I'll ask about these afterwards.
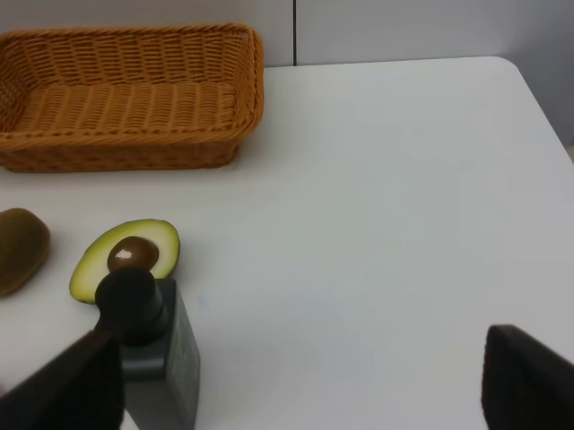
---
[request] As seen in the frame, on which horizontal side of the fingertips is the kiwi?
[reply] left
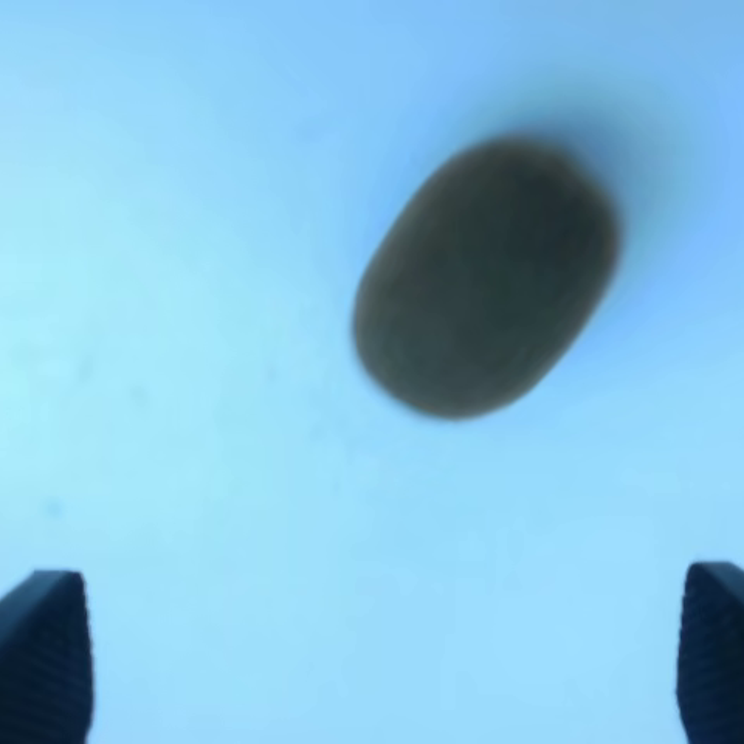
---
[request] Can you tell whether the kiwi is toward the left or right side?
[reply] right
